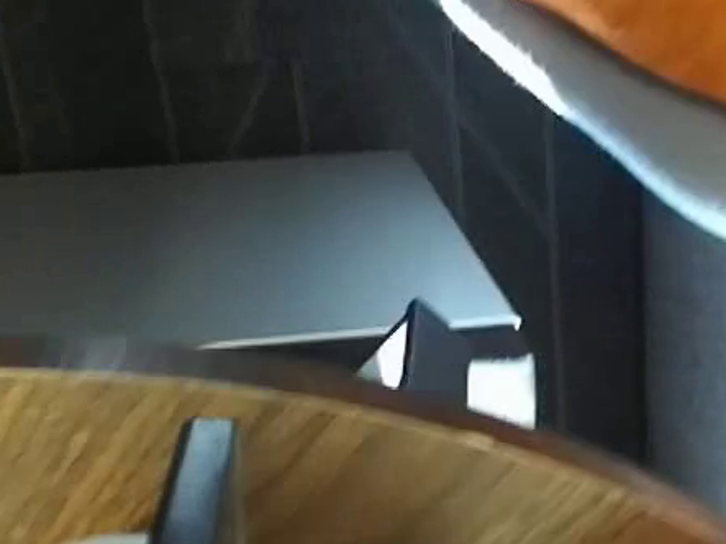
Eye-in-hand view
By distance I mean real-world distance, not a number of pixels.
| Distance (the spot at <562, 415>, the spot at <376, 20>) | 0.57 m |
| the spot at <208, 128>/the spot at <626, 485> farther from lens | the spot at <208, 128> |
| farther from camera (the spot at <376, 20> vs the spot at <402, 438>) | the spot at <376, 20> |
| camera range to the spot at <546, 90> | 0.73 m |
| the spot at <562, 415> depth from viewpoint | 1.57 m |
| the spot at <276, 25> z distance from camera | 1.34 m |
